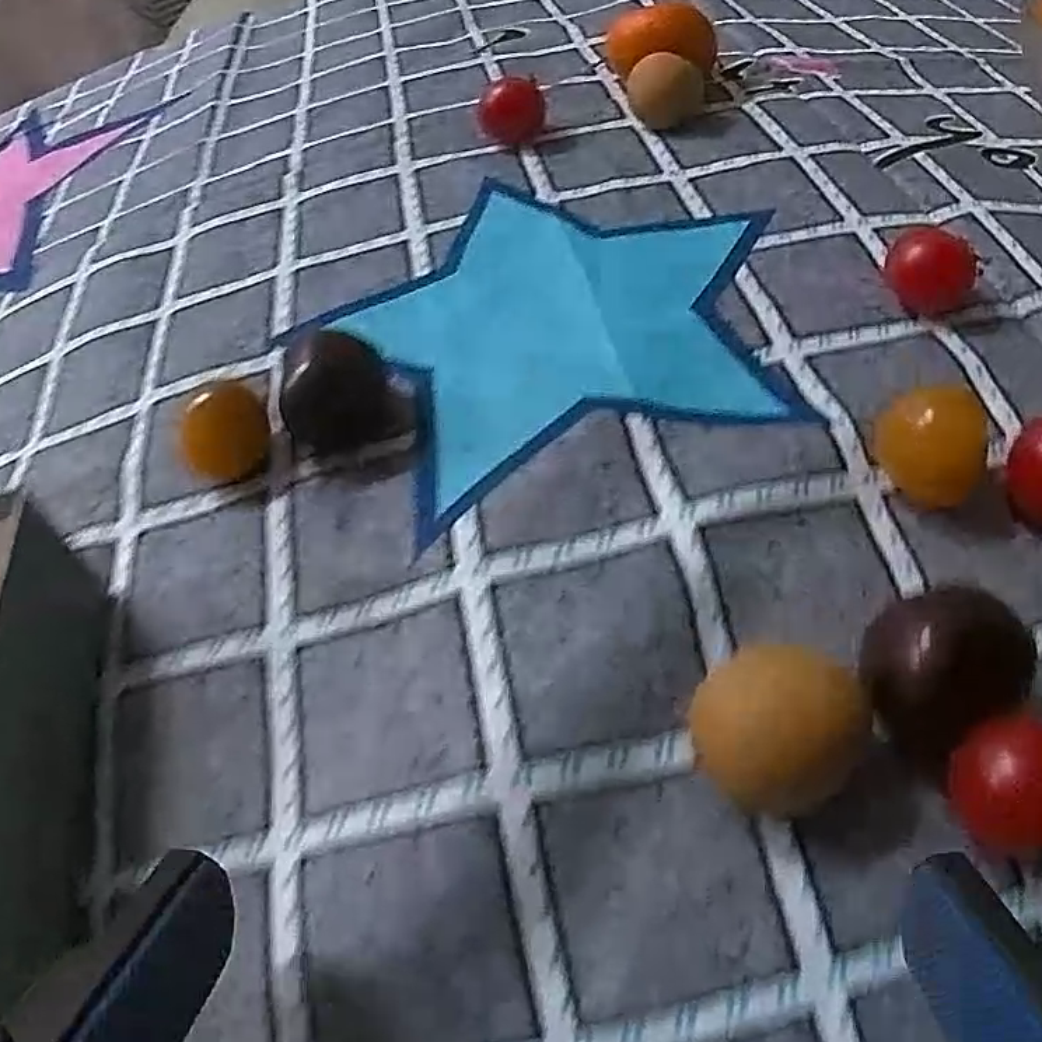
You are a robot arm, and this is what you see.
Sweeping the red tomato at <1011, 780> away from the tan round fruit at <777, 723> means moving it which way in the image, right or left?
right

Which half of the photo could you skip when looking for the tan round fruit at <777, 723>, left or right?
left

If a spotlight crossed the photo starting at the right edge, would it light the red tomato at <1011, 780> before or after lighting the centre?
before

